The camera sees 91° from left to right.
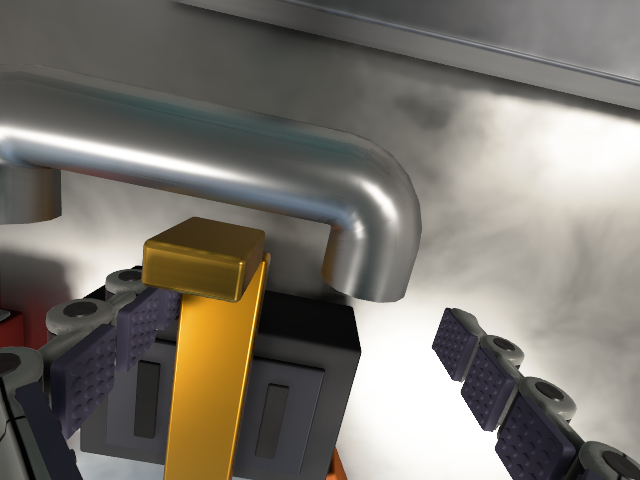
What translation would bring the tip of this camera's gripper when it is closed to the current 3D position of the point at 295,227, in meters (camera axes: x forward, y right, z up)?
(0.030, -0.013, 0.037)

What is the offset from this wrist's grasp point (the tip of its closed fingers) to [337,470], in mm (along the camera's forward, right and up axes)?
(55, 12, -117)

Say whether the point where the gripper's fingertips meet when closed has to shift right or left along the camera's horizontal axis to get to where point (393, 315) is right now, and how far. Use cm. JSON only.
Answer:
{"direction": "right", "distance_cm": 4.5}

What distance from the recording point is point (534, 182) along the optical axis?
6.65 inches

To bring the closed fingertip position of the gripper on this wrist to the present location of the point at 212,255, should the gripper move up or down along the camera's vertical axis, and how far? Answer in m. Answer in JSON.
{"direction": "up", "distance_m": 0.026}

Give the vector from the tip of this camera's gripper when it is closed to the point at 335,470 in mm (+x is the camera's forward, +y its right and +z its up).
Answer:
(50, 11, -114)

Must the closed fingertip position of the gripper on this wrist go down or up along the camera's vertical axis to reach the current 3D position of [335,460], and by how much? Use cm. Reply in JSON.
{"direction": "down", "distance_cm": 11.2}

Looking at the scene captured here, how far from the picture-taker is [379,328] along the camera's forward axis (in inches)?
7.62

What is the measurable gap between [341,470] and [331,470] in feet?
0.074

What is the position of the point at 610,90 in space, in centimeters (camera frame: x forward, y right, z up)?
(14.0, 12.9, 6.6)

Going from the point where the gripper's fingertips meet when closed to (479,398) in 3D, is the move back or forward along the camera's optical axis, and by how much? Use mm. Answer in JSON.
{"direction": "back", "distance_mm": 34}

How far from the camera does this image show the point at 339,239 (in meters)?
0.072

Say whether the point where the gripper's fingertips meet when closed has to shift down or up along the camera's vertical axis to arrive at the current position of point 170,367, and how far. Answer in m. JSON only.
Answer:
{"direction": "down", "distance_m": 0.029}

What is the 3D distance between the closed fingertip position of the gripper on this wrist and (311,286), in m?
0.040

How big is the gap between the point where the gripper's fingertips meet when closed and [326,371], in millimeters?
32

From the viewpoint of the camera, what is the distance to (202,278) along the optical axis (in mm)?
86

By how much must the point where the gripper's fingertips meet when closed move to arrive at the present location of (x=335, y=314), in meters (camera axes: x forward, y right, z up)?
(0.028, 0.009, -0.011)

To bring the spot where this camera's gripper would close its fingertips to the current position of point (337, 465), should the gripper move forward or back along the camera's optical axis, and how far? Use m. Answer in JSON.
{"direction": "forward", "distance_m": 0.059}
